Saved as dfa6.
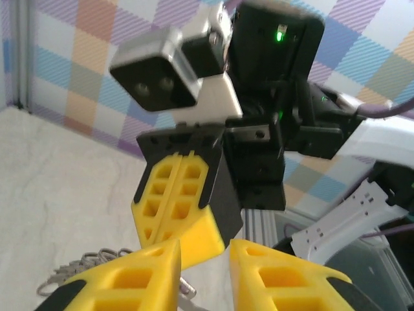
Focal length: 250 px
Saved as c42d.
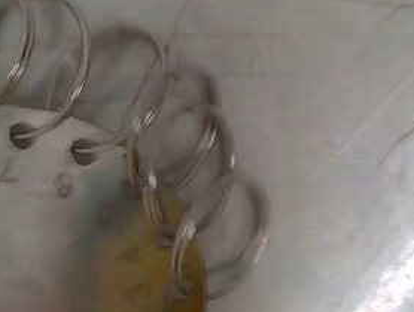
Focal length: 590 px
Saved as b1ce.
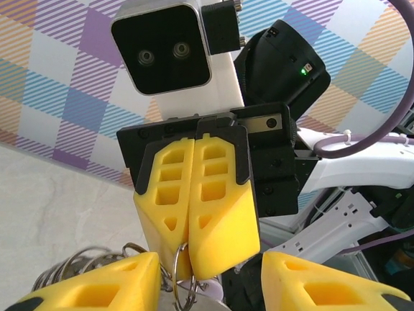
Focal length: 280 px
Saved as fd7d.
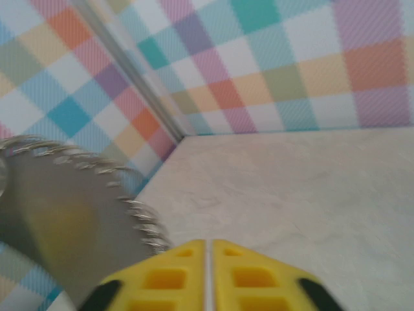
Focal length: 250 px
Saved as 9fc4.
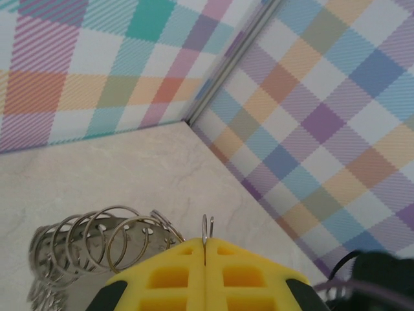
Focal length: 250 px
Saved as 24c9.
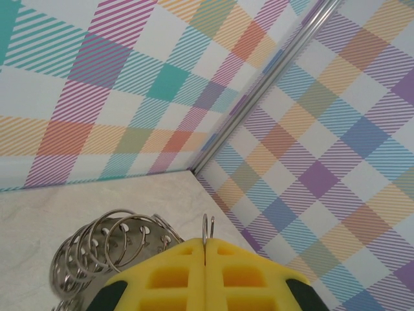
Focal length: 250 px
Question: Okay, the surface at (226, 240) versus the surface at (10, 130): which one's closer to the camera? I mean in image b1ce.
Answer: surface at (226, 240)

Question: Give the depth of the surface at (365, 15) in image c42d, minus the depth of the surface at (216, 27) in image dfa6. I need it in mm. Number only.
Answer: -34

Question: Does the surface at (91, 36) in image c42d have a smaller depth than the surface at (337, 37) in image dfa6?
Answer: yes

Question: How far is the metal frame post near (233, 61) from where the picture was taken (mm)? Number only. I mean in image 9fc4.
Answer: 808

